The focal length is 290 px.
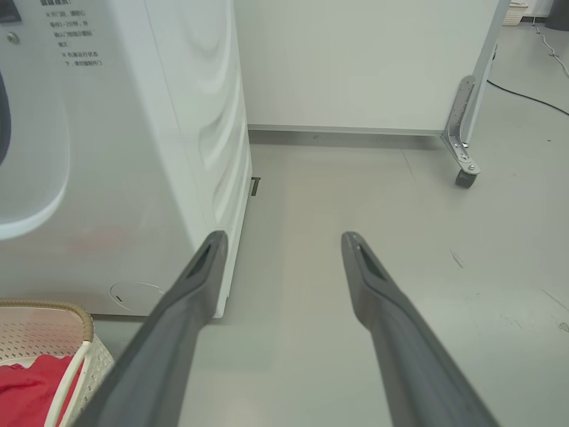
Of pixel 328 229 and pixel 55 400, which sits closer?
pixel 55 400

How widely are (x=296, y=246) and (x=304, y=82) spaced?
0.451 meters

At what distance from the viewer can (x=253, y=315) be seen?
50.2 centimetres

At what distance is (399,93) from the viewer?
782mm

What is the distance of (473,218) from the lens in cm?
68.3

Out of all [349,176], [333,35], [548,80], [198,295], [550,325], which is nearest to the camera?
[198,295]

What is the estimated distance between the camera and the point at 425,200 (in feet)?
2.405

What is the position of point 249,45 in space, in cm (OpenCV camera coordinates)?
(-8.8, -42.2, 71.7)

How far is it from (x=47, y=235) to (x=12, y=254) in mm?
85

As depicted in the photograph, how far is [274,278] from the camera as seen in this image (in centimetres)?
55.9

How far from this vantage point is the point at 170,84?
26.5cm

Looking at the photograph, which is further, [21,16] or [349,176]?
[349,176]

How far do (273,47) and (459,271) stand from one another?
2.171 feet

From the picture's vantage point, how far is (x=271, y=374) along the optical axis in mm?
432

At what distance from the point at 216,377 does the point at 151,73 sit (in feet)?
1.348

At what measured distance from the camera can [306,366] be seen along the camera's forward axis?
0.441 meters

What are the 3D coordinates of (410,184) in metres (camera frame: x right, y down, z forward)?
(0.333, -0.076, 0.778)

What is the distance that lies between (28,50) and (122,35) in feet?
0.289

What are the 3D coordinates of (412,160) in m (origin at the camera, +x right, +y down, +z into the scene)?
(0.377, -0.156, 0.863)

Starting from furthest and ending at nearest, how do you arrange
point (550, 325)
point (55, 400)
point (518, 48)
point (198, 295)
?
point (518, 48) → point (550, 325) → point (55, 400) → point (198, 295)

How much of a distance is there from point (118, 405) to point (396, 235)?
657 mm

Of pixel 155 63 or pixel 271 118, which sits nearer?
pixel 155 63

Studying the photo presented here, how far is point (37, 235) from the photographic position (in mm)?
329
